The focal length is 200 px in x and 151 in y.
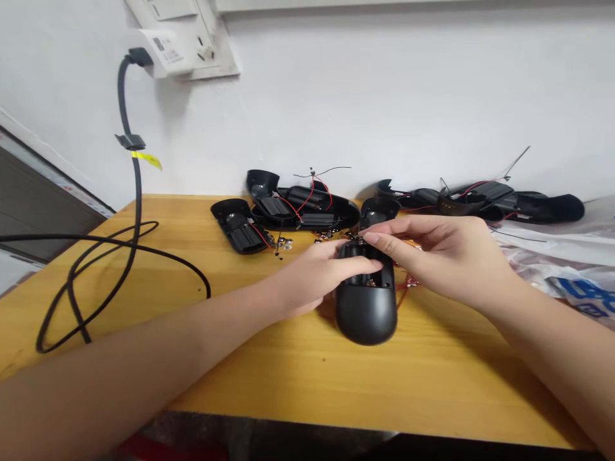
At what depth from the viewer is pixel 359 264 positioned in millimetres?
186

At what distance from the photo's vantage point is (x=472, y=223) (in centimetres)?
15.7

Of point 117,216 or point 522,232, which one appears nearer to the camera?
point 522,232

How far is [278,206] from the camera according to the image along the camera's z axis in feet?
1.075

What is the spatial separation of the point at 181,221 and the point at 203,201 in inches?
3.13

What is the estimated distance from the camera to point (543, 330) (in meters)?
0.137

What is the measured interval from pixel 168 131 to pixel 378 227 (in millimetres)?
367

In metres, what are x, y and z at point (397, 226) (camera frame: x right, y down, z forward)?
(0.085, -0.005, 0.194)

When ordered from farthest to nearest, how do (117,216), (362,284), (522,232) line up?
(117,216) → (522,232) → (362,284)

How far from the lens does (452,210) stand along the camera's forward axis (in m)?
0.315

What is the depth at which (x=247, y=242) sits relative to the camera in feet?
0.965

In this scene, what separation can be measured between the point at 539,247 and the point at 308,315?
12.33 inches

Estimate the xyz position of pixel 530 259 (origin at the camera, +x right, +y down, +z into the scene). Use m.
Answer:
(0.292, 0.050, 0.266)

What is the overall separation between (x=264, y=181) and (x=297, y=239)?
6.14 inches

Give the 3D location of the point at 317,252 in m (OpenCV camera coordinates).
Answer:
(0.010, 0.031, 0.217)

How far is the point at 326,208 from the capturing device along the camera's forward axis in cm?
35.2

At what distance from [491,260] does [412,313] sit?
5.32 inches

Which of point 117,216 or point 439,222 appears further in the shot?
point 117,216

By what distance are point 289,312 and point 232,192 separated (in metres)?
0.349

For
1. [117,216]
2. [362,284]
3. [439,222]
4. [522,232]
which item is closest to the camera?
[439,222]

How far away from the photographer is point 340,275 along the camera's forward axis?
179 mm

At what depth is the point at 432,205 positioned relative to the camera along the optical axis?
35.1 centimetres

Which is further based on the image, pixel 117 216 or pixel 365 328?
pixel 117 216
